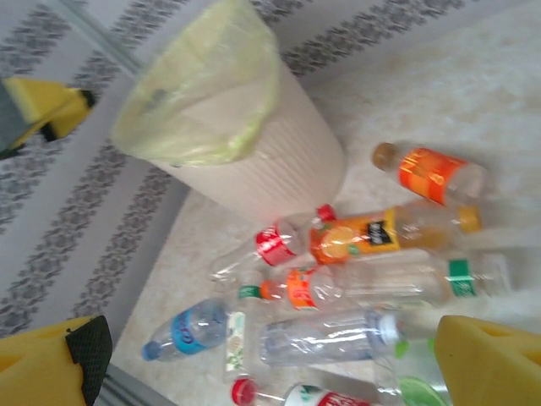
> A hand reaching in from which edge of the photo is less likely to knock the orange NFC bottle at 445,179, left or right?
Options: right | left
left
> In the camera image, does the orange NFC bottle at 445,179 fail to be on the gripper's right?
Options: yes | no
no
